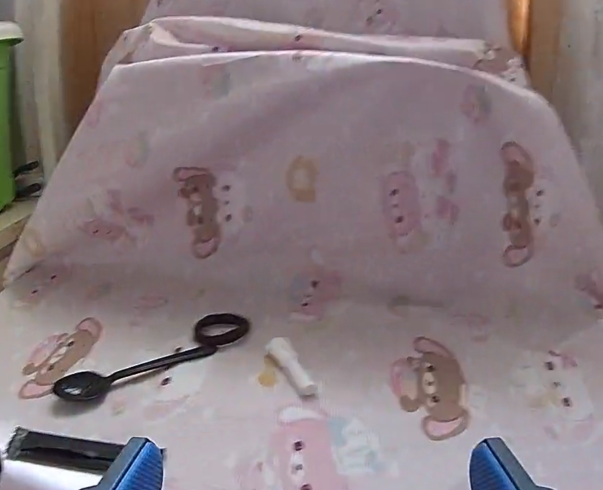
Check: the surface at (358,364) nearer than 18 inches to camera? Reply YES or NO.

YES

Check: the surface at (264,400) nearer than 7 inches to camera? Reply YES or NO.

NO

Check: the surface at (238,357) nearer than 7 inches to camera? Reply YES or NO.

NO

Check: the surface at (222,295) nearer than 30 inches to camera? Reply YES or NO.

YES

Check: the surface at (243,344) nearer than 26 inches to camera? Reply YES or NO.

YES

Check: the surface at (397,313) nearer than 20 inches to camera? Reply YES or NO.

YES

